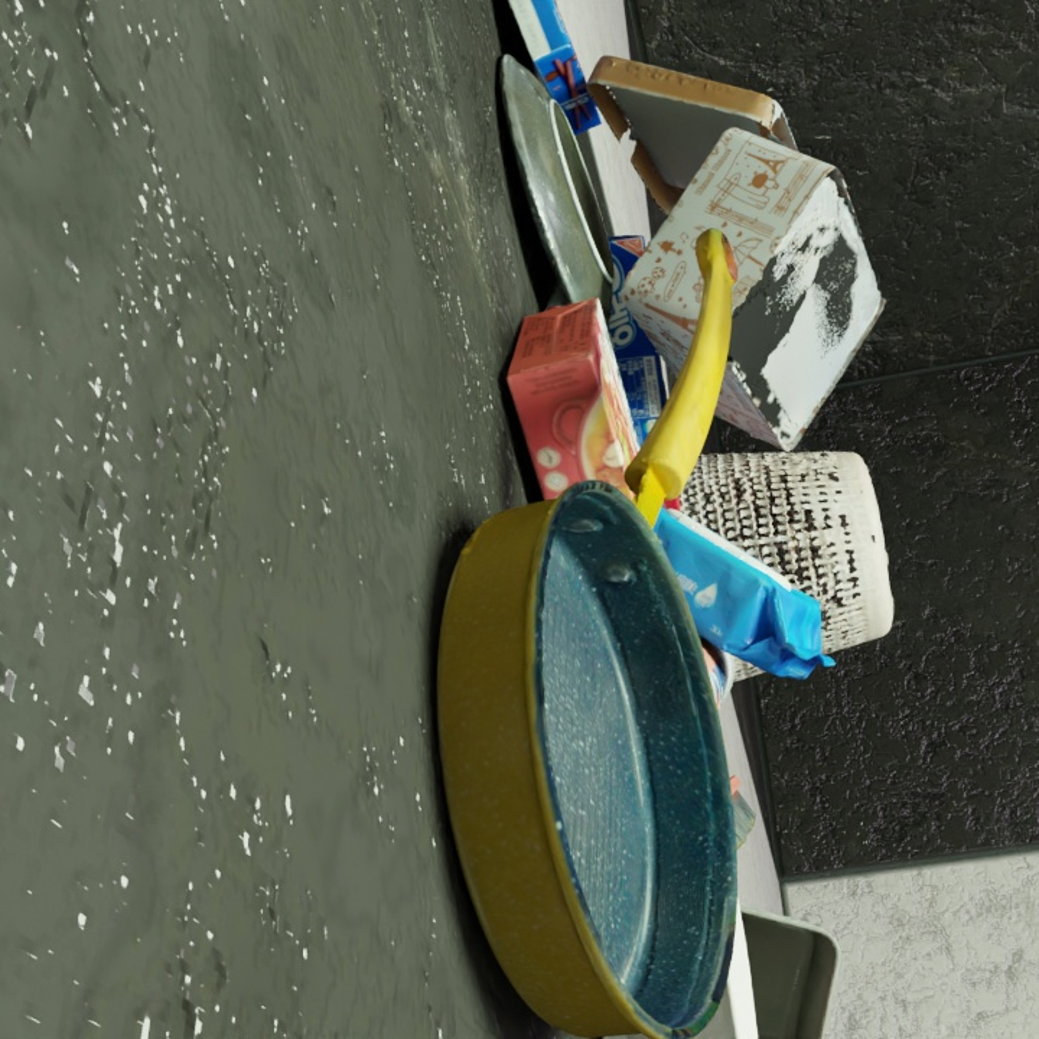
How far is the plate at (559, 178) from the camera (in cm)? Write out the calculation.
Edges: (513, 56), (593, 300)
Physical size ≈ 15.5 cm
Size in pixels = √((593 − 513)² + (300 − 56)²) = 257 px
Focal length ≈ 1320 px
Depth = focal length × physical size / size in pixels = 1320 × 15.5 / 257 = 79.6 cm
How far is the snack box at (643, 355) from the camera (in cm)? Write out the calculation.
Edges: (611, 236), (650, 430)
Physical size ≈ 13.3 cm
Size in pixels = √((650 − 611)² + (430 − 236)²) = 198 px
Depth = focal length × physical size / size in pixels = 1320 × 13.3 / 198 = 88.7 cm
